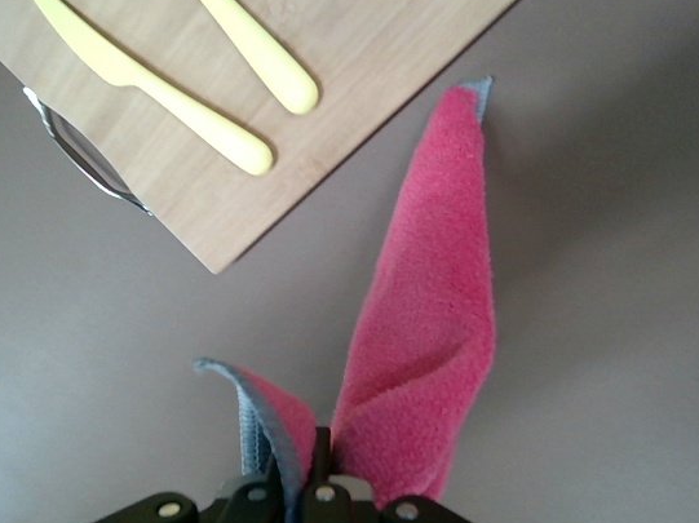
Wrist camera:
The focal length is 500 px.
Now determine: the cloth at (x=428, y=311) or the spot at (x=89, y=204), which is farther from the camera? Return JSON.
=> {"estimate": "spot at (x=89, y=204)"}
Depth estimate for the spot at (x=296, y=118), please. Answer in centimeters. Return JSON.
=> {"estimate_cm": 28.9}
From the camera's point of view, is the spot at (x=17, y=333) or the spot at (x=331, y=505) farther away? Return JSON.
=> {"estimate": "spot at (x=17, y=333)"}
Need depth of the spot at (x=160, y=397) from the camera. Answer in centimeters. Return JSON.
=> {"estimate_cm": 42.3}
Give me the depth of the spot at (x=304, y=368). Answer in centimeters. Return JSON.
=> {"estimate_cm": 37.5}
What's the distance from my viewpoint to the spot at (x=141, y=138) in centimeters? Return JSON.
=> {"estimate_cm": 31.6}
